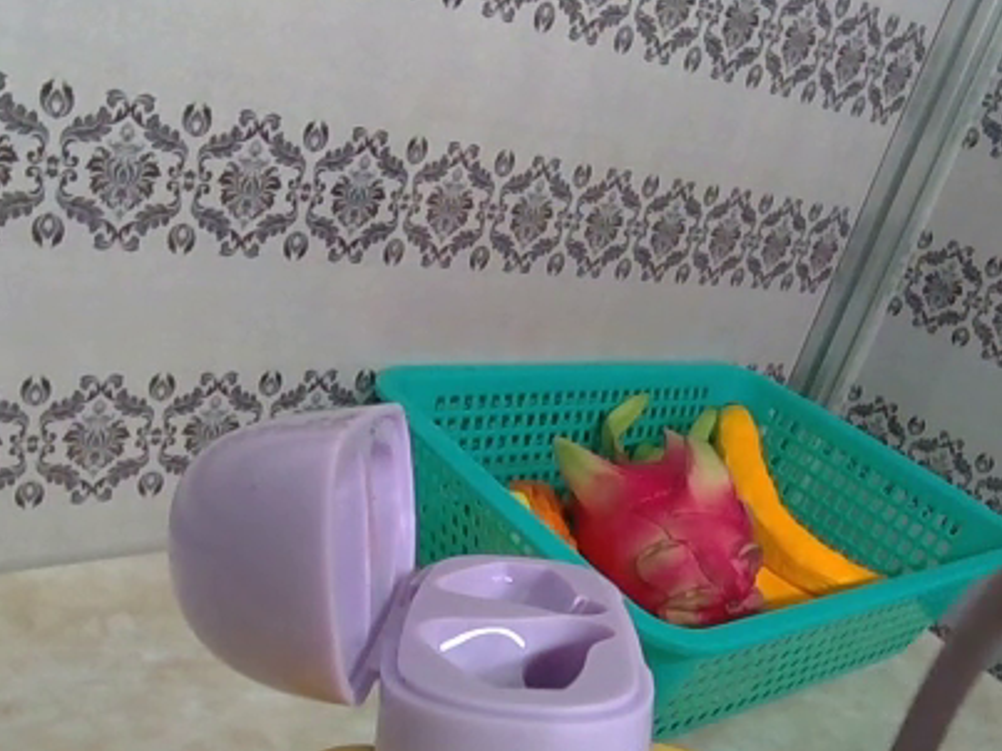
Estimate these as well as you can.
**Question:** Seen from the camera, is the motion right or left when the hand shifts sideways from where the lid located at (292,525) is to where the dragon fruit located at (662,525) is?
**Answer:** Right.

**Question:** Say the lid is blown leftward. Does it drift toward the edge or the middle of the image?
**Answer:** The edge.

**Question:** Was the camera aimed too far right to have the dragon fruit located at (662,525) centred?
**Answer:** No.

